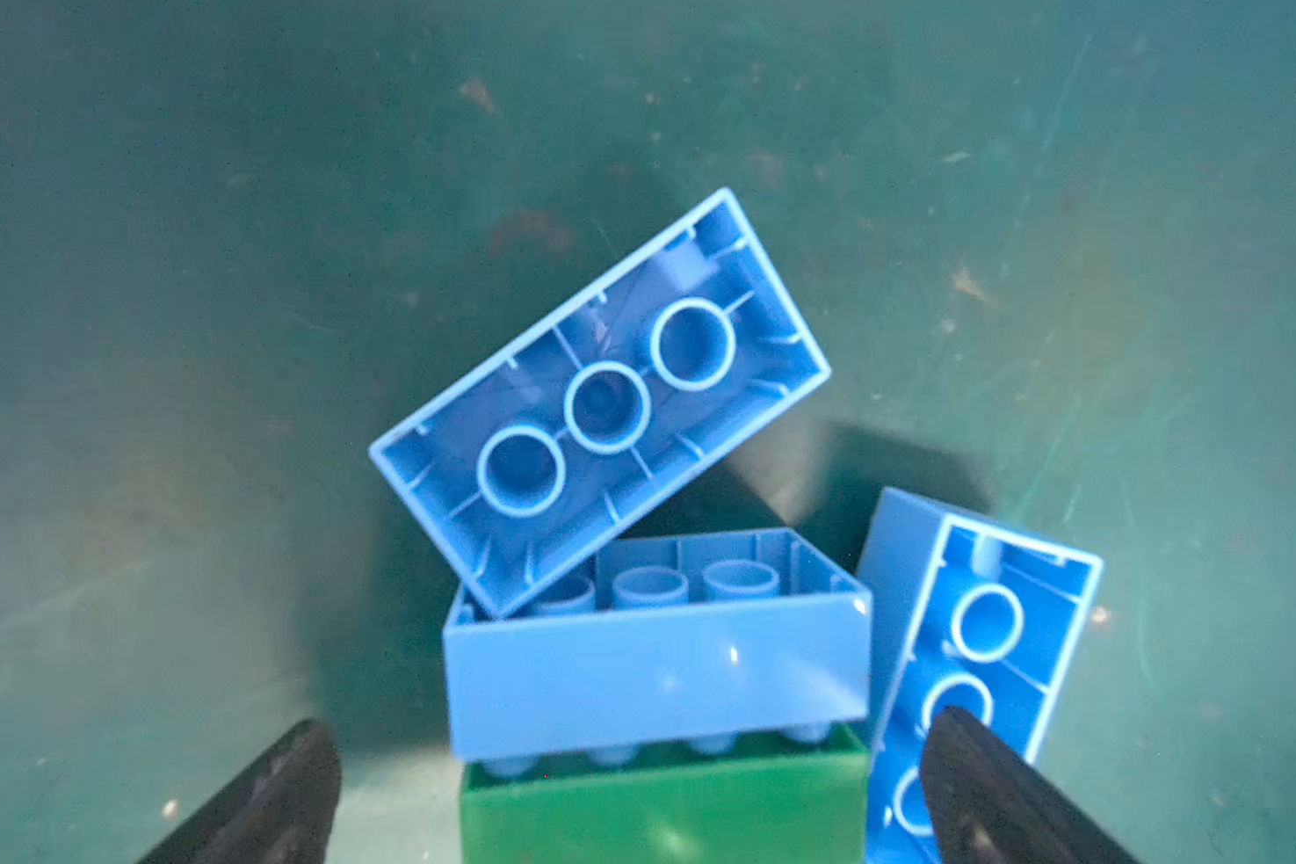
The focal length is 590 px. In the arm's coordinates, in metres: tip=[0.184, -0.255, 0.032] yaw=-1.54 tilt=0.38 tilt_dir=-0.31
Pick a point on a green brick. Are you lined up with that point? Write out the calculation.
Green brick: at (764, 809)
Where the gripper would land: (620, 720)
Gap right in the picture ~ 0.020 m
Gap up in the picture ~ -0.009 m
Picture right, in the arm's axes = (cos(yaw), sin(yaw)) = (cos(-1.54), sin(-1.54)) = (0.031, -1.000)
Picture up, in the arm's axes = (-sin(yaw), cos(yaw)) = (1.000, 0.031)
Move = gap right * picture right + gap up * picture up = 0.020 * (0.031, -1.000) + (-0.009) * (1.000, 0.031) = (-0.008, -0.020) m
New position = tip + move = (0.184, -0.255) + (-0.008, -0.020) = (0.176, -0.275) m
Distance to move = sqrt((-0.008)**2 + (-0.020)**2) = 0.022 m
Lined up (within 0.02 m)? 0.022 >= 0.02, so no
